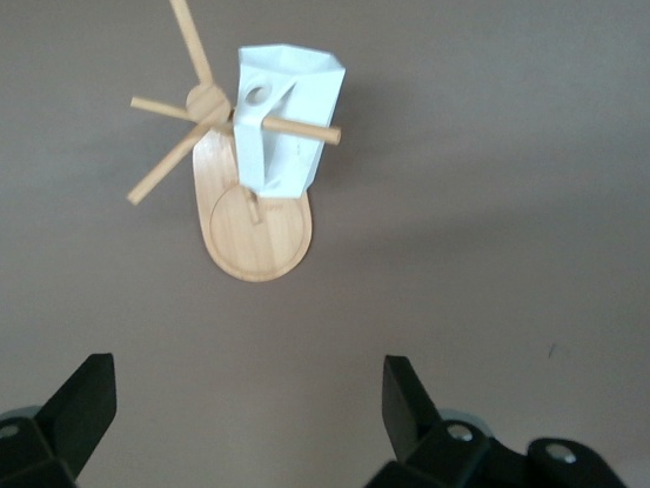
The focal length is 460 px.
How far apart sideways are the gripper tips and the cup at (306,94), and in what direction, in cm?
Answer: Right 3.0 centimeters
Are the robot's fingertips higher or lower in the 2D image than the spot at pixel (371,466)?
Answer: Higher
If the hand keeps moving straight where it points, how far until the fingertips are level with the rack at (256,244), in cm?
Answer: 40.8 centimeters
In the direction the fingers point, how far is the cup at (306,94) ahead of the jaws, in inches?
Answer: 6.5 inches
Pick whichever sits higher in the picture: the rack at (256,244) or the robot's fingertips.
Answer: The rack at (256,244)
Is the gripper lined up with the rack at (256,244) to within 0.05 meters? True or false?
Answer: True
